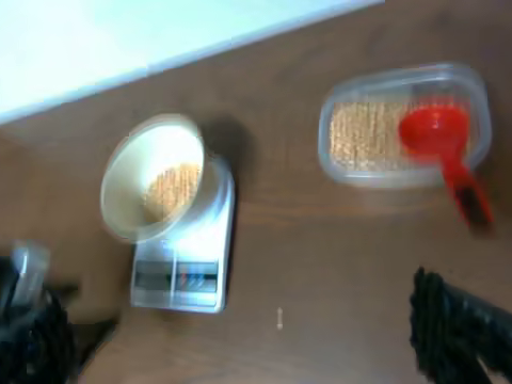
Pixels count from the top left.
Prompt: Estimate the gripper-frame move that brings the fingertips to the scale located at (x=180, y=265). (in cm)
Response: left 6.7 cm; down 21.9 cm; forward 31.7 cm

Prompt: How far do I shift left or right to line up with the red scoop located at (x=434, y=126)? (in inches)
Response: right 8.4 in

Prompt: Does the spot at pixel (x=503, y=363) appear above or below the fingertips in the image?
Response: below

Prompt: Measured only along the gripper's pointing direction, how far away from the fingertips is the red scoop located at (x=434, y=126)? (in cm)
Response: 28.2 cm

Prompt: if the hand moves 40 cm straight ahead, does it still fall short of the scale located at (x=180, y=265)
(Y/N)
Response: N

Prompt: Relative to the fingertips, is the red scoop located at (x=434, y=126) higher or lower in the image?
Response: higher

